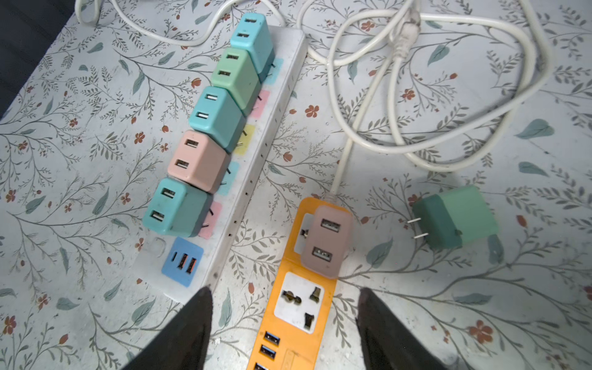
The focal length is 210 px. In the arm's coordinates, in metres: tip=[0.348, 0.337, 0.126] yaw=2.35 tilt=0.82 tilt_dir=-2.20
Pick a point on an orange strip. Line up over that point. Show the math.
Orange strip: at (298, 355)
Where the gripper would land: (304, 283)
Gap right in the picture ≈ -0.006 m
Gap up in the picture ≈ -0.049 m
Picture right, in the arm's axes = (cos(yaw), sin(yaw)) = (cos(2.35), sin(2.35)) = (-0.703, 0.711)
Picture up, in the arm's axes = (-sin(yaw), cos(yaw)) = (-0.711, -0.703)
Move = gap right × picture right + gap up × picture up = -0.006 × (-0.703, 0.711) + (-0.049) × (-0.711, -0.703) = (0.039, 0.030) m
Target = tip + move = (0.348, 0.337) + (0.039, 0.030) = (0.387, 0.367) m
Length of the move = √(0.039² + 0.030²) = 0.049 m
Lined up before the move (within 0.02 m)? 0.049 ≥ 0.02, so no
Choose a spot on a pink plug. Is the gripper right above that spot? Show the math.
Pink plug: at (325, 240)
Where the gripper would land: (304, 283)
Gap right in the picture ≈ 0.018 m
Gap up in the picture ≈ 0.027 m
Picture right, in the arm's axes = (cos(yaw), sin(yaw)) = (cos(2.35), sin(2.35)) = (-0.703, 0.711)
Picture up, in the arm's axes = (-sin(yaw), cos(yaw)) = (-0.711, -0.703)
Move = gap right × picture right + gap up × picture up = 0.018 × (-0.703, 0.711) + 0.027 × (-0.711, -0.703) = (-0.032, -0.006) m
Target = tip + move = (0.348, 0.337) + (-0.032, -0.006) = (0.316, 0.331) m
Length of the move = √((-0.032)² + (-0.006)²) = 0.033 m
Lined up (within 0.02 m)? 0.033 ≥ 0.02, so no
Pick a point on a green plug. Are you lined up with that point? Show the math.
Green plug: at (454, 217)
Where the gripper would land: (304, 283)
Gap right in the picture ≈ 0.124 m
Gap up in the picture ≈ 0.049 m
Picture right, in the arm's axes = (cos(yaw), sin(yaw)) = (cos(2.35), sin(2.35)) = (-0.703, 0.711)
Picture up, in the arm's axes = (-sin(yaw), cos(yaw)) = (-0.711, -0.703)
Move = gap right × picture right + gap up × picture up = 0.124 × (-0.703, 0.711) + 0.049 × (-0.711, -0.703) = (-0.122, 0.054) m
Target = tip + move = (0.348, 0.337) + (-0.122, 0.054) = (0.226, 0.391) m
Length of the move = √((-0.122)² + 0.054²) = 0.133 m
Lined up (within 0.02 m)? 0.133 ≥ 0.02, so no
